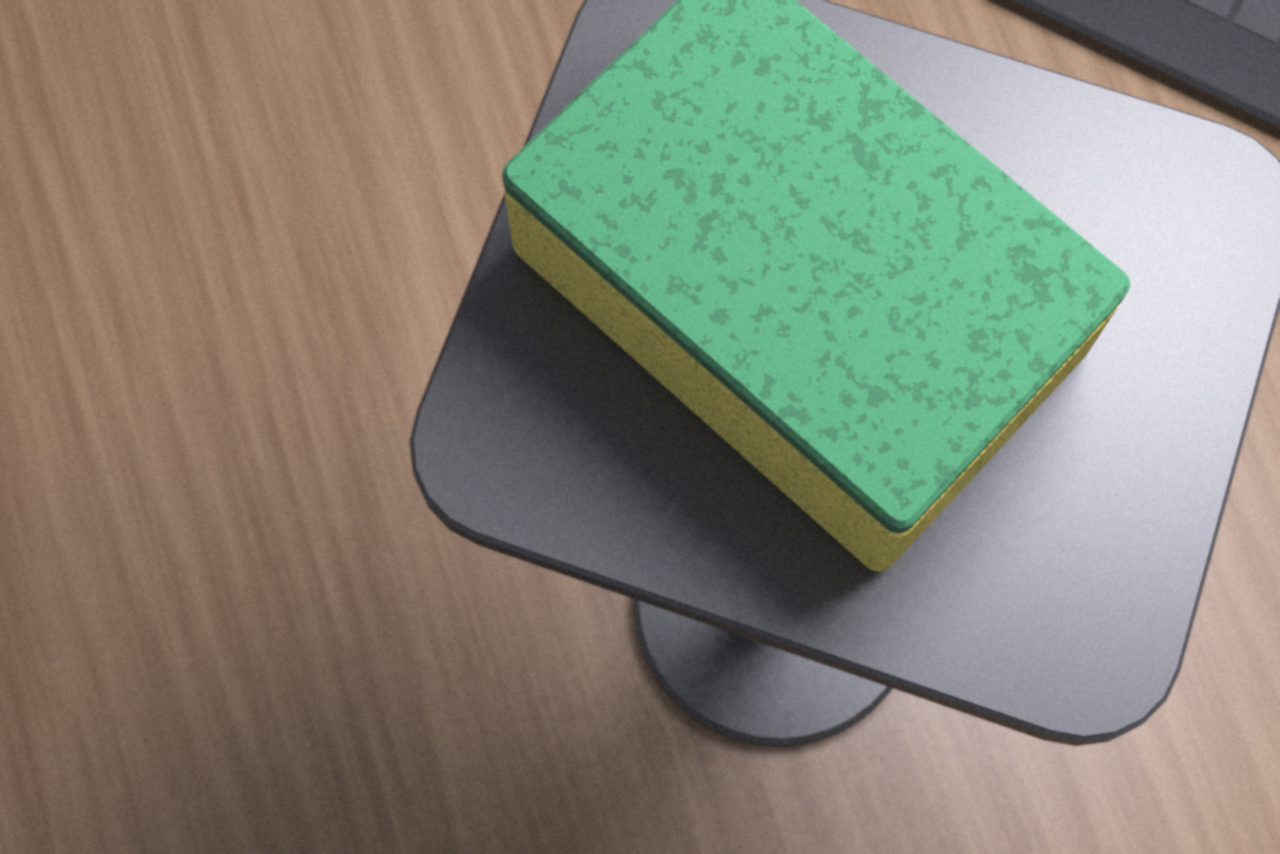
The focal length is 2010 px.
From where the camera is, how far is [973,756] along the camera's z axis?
24.99 inches

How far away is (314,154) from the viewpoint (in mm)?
695

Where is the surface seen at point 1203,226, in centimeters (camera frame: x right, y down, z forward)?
(11.2, -4.0, 40.0)

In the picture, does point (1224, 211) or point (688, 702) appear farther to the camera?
point (688, 702)

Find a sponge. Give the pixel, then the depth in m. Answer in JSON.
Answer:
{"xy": [809, 262], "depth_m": 0.359}

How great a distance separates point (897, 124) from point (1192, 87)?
1.187 ft

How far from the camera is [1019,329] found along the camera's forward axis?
1.165 feet

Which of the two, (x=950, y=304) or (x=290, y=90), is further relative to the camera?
(x=290, y=90)

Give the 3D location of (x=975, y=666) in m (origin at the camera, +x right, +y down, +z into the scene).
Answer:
(0.063, 0.045, 0.374)

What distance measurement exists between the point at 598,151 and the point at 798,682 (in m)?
0.30

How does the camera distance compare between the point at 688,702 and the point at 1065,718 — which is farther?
the point at 688,702

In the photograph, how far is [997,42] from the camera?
0.71 metres

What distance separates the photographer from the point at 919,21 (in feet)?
2.33

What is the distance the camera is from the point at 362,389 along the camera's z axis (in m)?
0.67

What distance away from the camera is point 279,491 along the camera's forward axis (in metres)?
0.66

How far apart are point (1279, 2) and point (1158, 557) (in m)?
0.38

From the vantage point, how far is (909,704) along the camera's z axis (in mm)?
640
